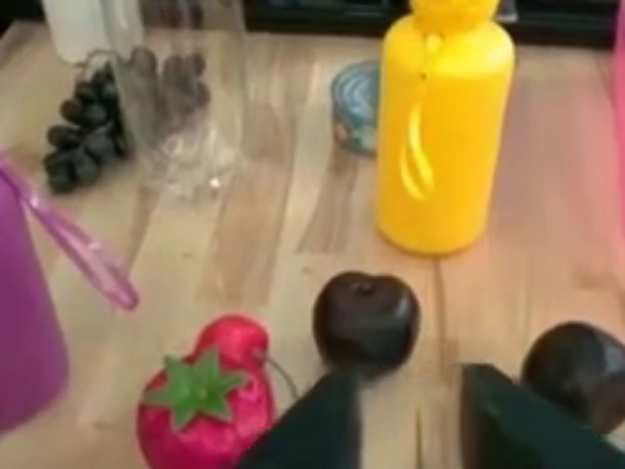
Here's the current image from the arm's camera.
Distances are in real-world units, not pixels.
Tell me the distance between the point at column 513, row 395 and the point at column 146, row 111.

around 44.1 cm

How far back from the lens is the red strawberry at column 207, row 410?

around 35.3 cm

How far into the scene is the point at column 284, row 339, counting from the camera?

around 46.3 cm

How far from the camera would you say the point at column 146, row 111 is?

around 50.7 cm

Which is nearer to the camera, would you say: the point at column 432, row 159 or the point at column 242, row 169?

the point at column 432, row 159

